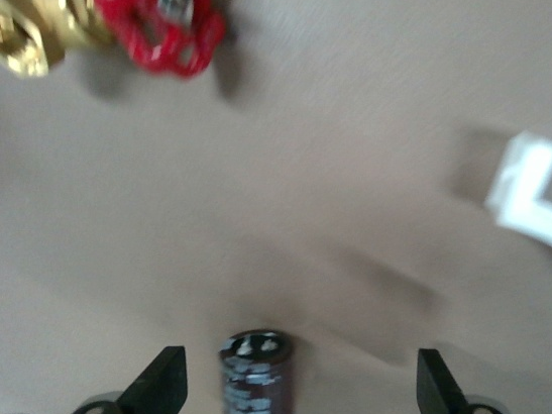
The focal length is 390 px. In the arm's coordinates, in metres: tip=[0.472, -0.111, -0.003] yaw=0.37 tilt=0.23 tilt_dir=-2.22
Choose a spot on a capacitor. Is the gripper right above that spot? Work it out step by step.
Capacitor: pixel (256, 357)
Going straight down, the gripper lands at: (301, 369)
Offset right in the image ≈ -0.015 m
Offset up in the image ≈ 0.012 m
Image right, in the arm's axes = (cos(yaw), sin(yaw)) = (cos(0.37), sin(0.37)) = (0.932, 0.362)
Image up, in the arm's axes = (-sin(yaw), cos(yaw)) = (-0.362, 0.932)
Move = offset right * image right + offset up * image up = -0.015 * (0.932, 0.362) + 0.012 * (-0.362, 0.932) = (-0.018, 0.006) m
Target = tip + move = (0.472, -0.111) + (-0.018, 0.006) = (0.454, -0.105) m
Length of the move = sqrt((-0.018)^2 + 0.006^2) = 0.019 m
Lined up (within 0.02 m)? 0.019 < 0.02, so yes
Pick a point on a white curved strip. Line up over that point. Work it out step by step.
White curved strip: pixel (519, 207)
Going straight down, the gripper lands at: (301, 369)
Offset right in the image ≈ 0.075 m
Offset up in the image ≈ 0.074 m
Image right, in the arm's axes = (cos(yaw), sin(yaw)) = (cos(0.37), sin(0.37)) = (0.932, 0.362)
Image up, in the arm's axes = (-sin(yaw), cos(yaw)) = (-0.362, 0.932)
Move = offset right * image right + offset up * image up = 0.075 * (0.932, 0.362) + 0.074 * (-0.362, 0.932) = (0.043, 0.096) m
Target = tip + move = (0.472, -0.111) + (0.043, 0.096) = (0.515, -0.015) m
Length of the move = sqrt(0.043^2 + 0.096^2) = 0.105 m
Lined up before moving (within 0.02 m)? 0.105 >= 0.02, so no
